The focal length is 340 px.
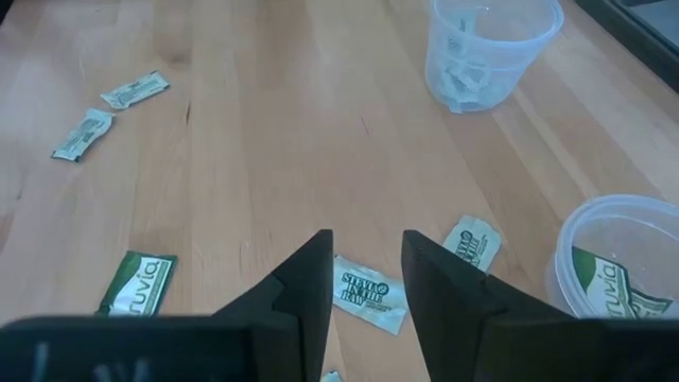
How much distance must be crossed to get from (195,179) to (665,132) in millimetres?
426

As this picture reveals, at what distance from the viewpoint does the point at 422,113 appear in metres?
0.331

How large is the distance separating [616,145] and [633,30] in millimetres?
170

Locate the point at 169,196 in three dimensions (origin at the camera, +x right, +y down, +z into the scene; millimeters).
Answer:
(-139, 5, 285)

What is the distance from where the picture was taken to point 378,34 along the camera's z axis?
15.82 inches

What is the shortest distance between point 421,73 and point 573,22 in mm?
215

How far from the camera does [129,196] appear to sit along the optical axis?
0.286 meters

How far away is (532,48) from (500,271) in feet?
0.551

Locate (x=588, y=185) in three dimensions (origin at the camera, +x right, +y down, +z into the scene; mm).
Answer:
(210, -5, 283)

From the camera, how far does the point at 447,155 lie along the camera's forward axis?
11.93 inches

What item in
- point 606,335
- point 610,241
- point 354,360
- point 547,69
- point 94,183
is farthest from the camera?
point 547,69

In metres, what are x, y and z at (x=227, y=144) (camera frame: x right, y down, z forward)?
(-0.100, -0.042, 0.314)

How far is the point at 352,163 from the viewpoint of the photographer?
30.0cm

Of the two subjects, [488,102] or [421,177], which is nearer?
[421,177]

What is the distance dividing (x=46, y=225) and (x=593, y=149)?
468mm

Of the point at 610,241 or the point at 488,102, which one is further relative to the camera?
the point at 488,102

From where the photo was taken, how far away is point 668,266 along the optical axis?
0.222 meters

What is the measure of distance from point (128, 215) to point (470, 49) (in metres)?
0.302

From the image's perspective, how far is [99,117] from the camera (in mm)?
335

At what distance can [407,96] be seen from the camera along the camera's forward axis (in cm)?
34.4

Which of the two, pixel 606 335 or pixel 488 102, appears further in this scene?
pixel 488 102

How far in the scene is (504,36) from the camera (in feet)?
1.045

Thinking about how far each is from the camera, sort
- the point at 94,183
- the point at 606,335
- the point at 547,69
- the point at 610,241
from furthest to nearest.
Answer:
the point at 547,69
the point at 94,183
the point at 610,241
the point at 606,335
